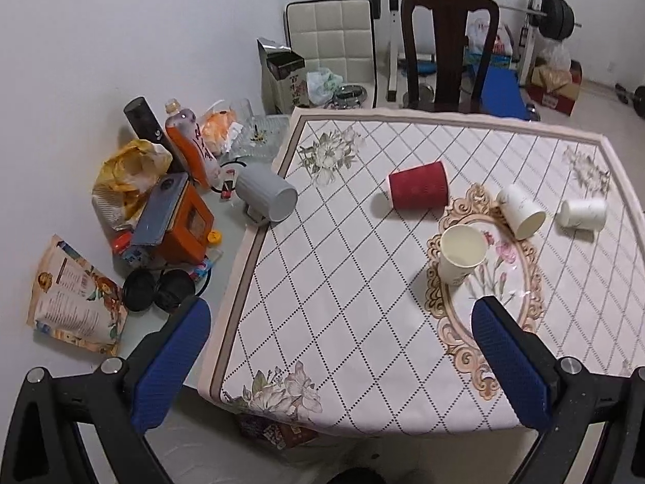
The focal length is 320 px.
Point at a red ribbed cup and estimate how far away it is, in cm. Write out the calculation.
Position in the image: (421, 187)
Edges: (390, 190), (447, 183)
Span in the image = sqrt((447 - 390)^2 + (190 - 183)^2) = 57 px
True span: about 10.0 cm
Distance from the camera = focal length * true span / span in the image = 320 * 10.0 / 57 = 56.1 cm
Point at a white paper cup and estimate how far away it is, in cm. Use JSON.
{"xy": [464, 247], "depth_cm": 44.1}
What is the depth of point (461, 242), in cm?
44.4
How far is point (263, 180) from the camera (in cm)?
56.4
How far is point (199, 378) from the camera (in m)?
0.417
